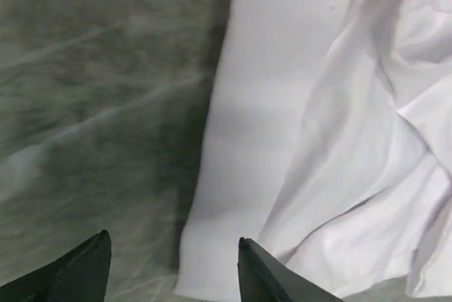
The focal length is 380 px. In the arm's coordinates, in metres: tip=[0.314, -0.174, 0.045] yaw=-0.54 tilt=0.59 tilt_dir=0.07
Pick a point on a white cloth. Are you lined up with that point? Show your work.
White cloth: pixel (386, 136)
Going straight down, the gripper lands at: (141, 202)
Gap right in the picture ≈ 0.136 m
Gap up in the picture ≈ 0.015 m
Picture right, in the arm's axes = (cos(yaw), sin(yaw)) = (cos(-0.54), sin(-0.54)) = (0.858, -0.514)
Picture up, in the arm's axes = (-sin(yaw), cos(yaw)) = (0.514, 0.858)
Move = gap right · picture right + gap up · picture up = 0.136 · (0.858, -0.514) + 0.015 · (0.514, 0.858) = (0.124, -0.057) m
Goal = tip + move = (0.314, -0.174) + (0.124, -0.057) = (0.438, -0.231) m
Length of the move = √(0.124² + (-0.057)²) = 0.136 m
Lined up (within 0.02 m)? 0.136 ≥ 0.02, so no
